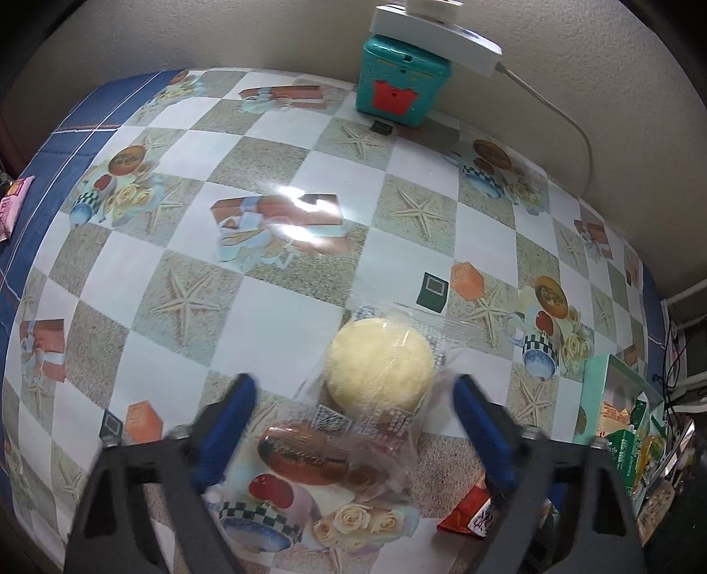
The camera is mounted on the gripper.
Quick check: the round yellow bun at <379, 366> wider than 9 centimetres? no
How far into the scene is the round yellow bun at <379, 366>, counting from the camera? roughly 12.1 centimetres
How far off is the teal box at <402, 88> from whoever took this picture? roughly 19.1 centimetres
